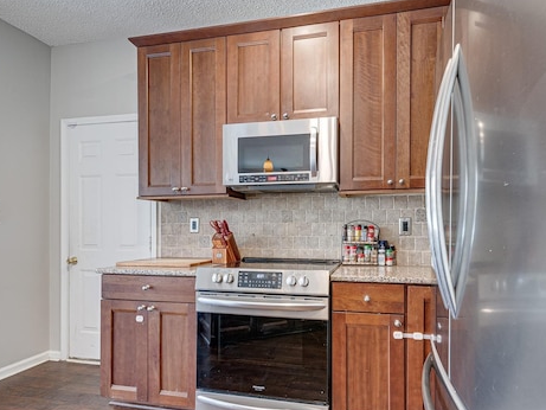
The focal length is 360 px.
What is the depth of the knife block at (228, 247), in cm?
249.6
